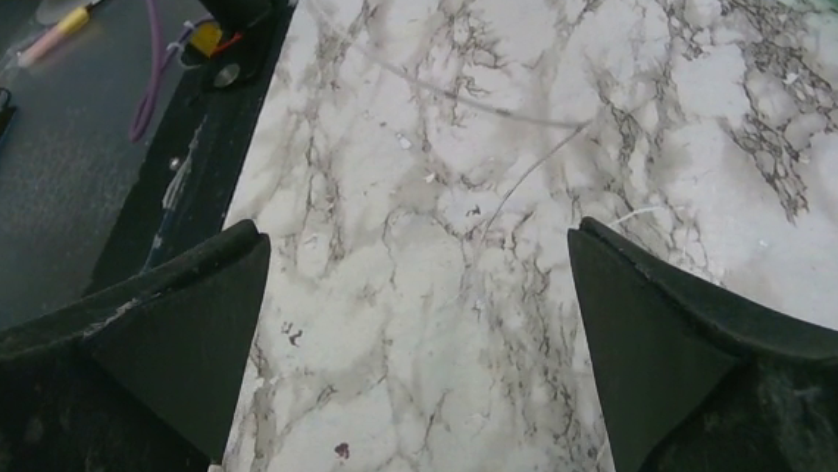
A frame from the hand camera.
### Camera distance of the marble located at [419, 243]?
Approximately 36.3 centimeters.

